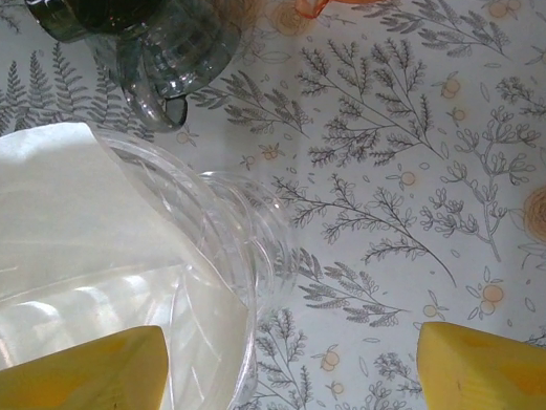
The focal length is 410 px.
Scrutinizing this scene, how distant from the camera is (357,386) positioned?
27.9 centimetres

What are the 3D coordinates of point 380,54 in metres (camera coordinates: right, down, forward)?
(0.075, -0.104, 0.275)

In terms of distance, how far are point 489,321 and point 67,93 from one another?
340 millimetres

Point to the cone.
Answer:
(200, 293)

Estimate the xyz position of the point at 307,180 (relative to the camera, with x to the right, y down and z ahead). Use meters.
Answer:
(0.024, -0.017, 0.283)

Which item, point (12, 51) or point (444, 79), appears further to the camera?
point (12, 51)

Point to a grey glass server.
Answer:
(174, 51)

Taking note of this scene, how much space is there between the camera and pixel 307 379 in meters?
0.284

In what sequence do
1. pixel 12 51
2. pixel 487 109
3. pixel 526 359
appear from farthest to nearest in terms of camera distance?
pixel 12 51 → pixel 487 109 → pixel 526 359

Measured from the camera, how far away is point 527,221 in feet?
0.865

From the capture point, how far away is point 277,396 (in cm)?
28.7

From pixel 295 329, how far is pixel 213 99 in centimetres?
17.1

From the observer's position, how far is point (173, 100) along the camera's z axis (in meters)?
0.272

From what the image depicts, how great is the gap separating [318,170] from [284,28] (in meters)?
0.103

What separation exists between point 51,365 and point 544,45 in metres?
0.319

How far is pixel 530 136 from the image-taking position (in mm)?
263

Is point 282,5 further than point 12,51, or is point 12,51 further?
point 12,51

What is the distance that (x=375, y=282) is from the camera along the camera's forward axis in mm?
277

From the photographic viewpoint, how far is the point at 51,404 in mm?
74
